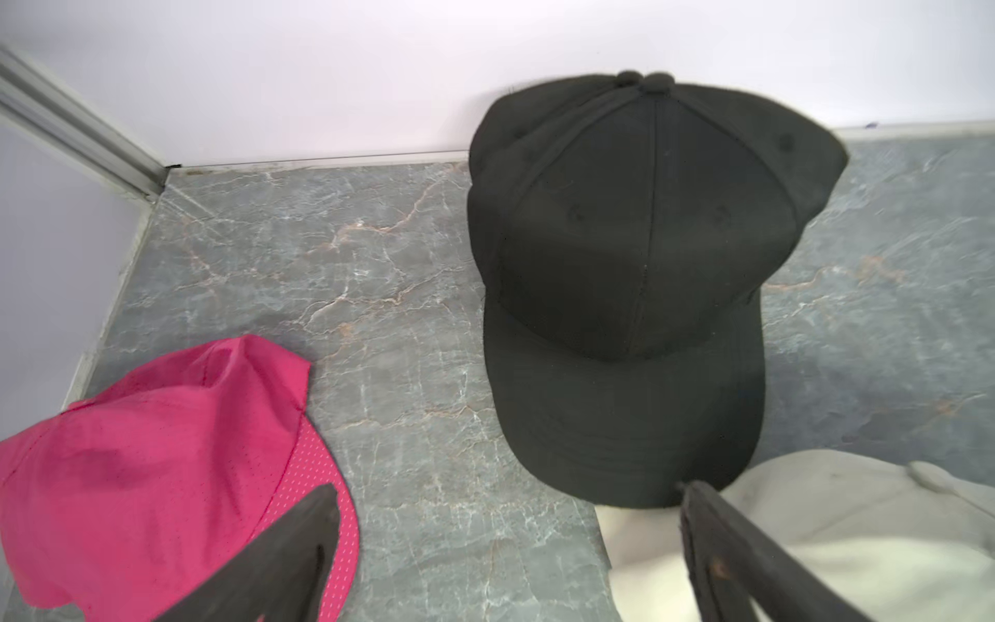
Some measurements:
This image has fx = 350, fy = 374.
1. Please tell me if, in the camera image, the end effector must shift up or down to be aimed at the black cap @ [648, 193].
Up
2. Need the left-right offset of the black cap @ [648, 193] wrt the fingertips. [centimeters]
Right 6.9 centimetres
3. What is the projected distance from the fingertips to the black cap @ [648, 193] along the approach direction, in centimeters?
10.8 centimetres
